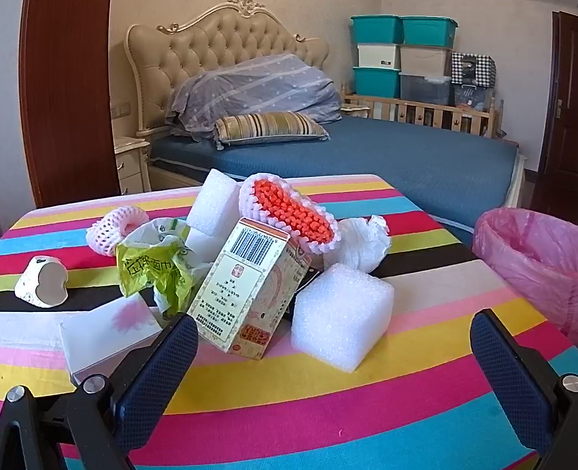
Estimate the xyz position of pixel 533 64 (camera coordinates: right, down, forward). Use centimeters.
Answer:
(283.3, -204.9, 267.4)

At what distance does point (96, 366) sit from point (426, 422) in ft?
0.809

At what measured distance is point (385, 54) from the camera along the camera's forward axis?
3.131 m

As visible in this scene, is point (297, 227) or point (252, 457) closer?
point (252, 457)

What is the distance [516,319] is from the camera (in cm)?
26.4

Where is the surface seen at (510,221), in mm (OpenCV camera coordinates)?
(357, -20, 444)

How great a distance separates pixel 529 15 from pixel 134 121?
14.151 ft

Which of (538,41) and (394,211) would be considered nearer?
(394,211)

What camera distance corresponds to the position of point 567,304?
10.24 inches

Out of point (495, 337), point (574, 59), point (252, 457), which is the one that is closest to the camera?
point (495, 337)

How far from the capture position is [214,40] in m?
2.062

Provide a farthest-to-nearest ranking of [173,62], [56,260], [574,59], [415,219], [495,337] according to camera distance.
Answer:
[574,59], [173,62], [415,219], [56,260], [495,337]

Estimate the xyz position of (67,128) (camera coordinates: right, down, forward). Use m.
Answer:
(-0.616, -0.277, 0.706)

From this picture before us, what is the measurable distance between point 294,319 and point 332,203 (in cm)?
31.8

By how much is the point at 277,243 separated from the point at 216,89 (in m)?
1.807

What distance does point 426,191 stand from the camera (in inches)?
37.84

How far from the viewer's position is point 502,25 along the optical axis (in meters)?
2.723

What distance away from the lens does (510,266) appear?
31.9 cm

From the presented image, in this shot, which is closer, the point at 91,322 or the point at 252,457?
the point at 252,457

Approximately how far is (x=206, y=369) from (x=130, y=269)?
103 mm

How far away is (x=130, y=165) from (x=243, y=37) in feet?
4.546

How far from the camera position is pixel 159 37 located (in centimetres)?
175.8

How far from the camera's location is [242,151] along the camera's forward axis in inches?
58.16
